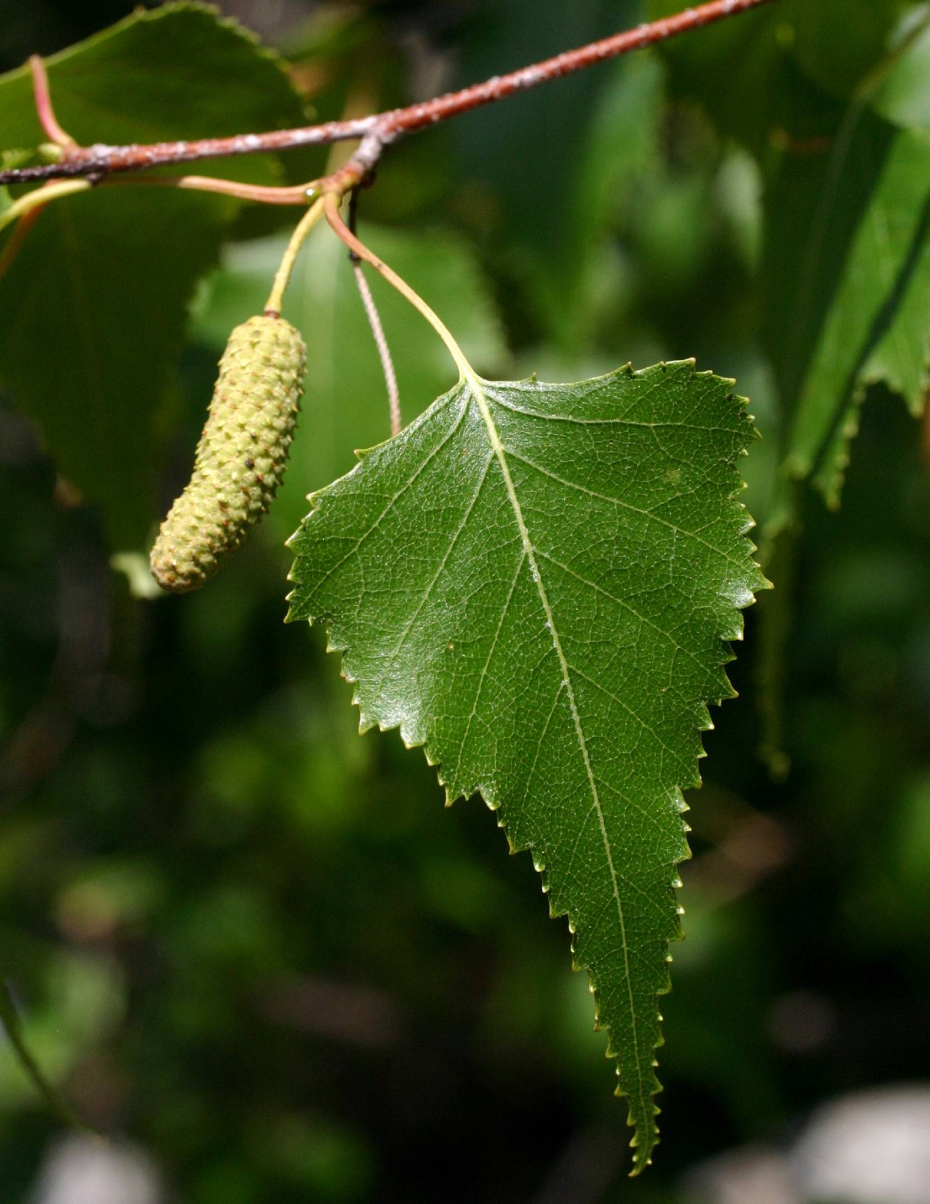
Prompt: Report the longest visible dimension of the thin yellow-green stem at (397, 284). Report lengths in mm. Number only.
Response: 17

Prompt: the depth at the thin yellow-green stem at (397, 284) (mm)? Number only.
Response: 130

Prompt: Please tell me the depth of the leaf midrib at (566, 679) as seen from the camera. Report lengths in mm. Number only.
Response: 121

Prompt: What is the true length of the leaf midrib at (566, 679), not its size in pixels (mm)? Number only.
Response: 56

